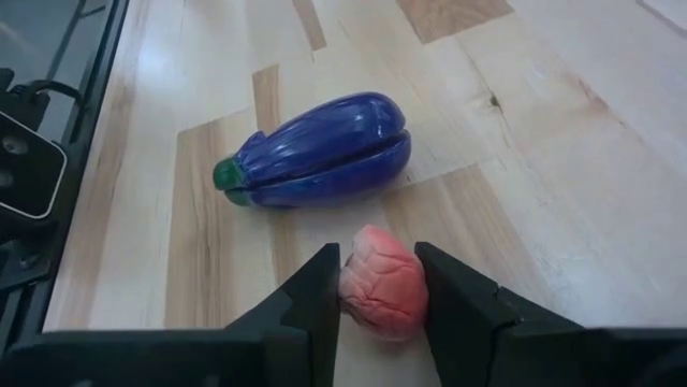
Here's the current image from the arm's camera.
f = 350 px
**Suppose the image is mirrored top-to-bottom; is the little toy eggplant at pixel (335, 154) then positioned higher in it than the pink ridged toy fruit at pixel (382, 286)?**
no

**If the photo were read like a map with north at the top, which of the pink ridged toy fruit at pixel (382, 286) or the little toy eggplant at pixel (335, 154) would be further south?**
the pink ridged toy fruit

